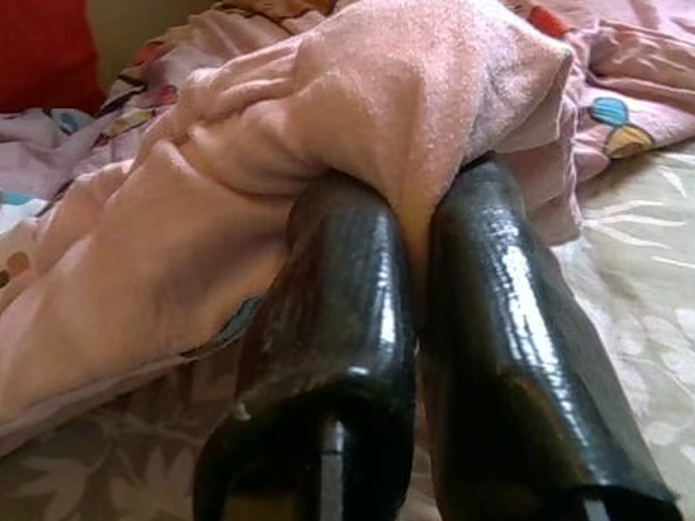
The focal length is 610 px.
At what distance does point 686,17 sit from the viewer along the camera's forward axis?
701mm

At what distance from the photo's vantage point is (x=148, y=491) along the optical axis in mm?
360

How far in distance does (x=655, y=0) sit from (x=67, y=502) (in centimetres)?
80.9

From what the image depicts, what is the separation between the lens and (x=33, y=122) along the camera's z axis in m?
0.638

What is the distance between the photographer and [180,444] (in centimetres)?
37.7

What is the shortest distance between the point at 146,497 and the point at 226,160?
0.311m

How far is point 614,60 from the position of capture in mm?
578

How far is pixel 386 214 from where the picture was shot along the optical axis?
66 millimetres

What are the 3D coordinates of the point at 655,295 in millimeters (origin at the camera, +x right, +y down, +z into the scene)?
(235, 27, 447)

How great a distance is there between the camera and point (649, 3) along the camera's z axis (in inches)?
28.46

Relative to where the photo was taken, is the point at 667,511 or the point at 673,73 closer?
the point at 667,511

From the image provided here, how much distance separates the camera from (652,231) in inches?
19.40

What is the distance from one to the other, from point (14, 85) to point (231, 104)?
615 mm

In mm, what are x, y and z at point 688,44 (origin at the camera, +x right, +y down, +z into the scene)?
(339, -216, 573)

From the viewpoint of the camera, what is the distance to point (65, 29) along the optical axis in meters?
0.638

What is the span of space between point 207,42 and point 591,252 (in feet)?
1.615

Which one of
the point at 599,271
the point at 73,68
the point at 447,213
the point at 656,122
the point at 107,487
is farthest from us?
the point at 73,68

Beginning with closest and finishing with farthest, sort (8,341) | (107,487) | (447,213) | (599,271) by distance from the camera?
(447,213) < (8,341) < (107,487) < (599,271)

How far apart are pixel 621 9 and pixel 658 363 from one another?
20.04 inches

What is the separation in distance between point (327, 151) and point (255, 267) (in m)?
0.038

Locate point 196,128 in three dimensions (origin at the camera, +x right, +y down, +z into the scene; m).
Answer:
(-0.029, -0.025, 0.115)

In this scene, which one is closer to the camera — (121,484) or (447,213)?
(447,213)
